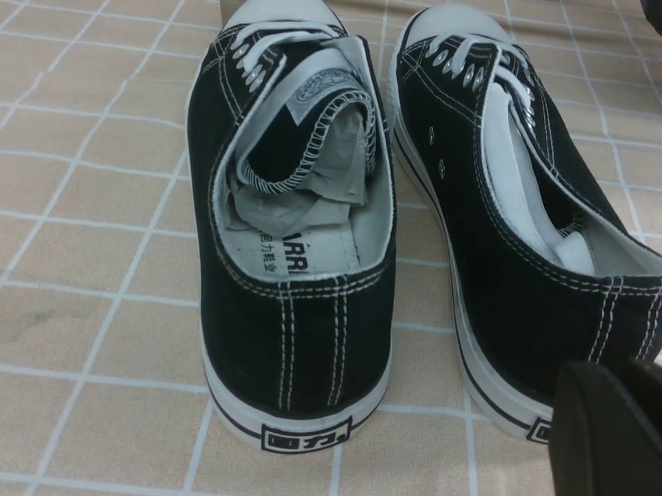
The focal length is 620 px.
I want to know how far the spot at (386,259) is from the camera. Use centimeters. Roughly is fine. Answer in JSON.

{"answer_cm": 18}

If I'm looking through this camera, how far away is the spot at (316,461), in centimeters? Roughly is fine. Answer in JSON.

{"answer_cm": 22}

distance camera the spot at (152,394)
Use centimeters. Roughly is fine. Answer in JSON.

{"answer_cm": 23}

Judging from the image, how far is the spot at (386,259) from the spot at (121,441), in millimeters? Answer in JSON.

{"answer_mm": 112}

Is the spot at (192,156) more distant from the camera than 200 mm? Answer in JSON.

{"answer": true}

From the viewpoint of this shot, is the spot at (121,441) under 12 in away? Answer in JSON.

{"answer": true}

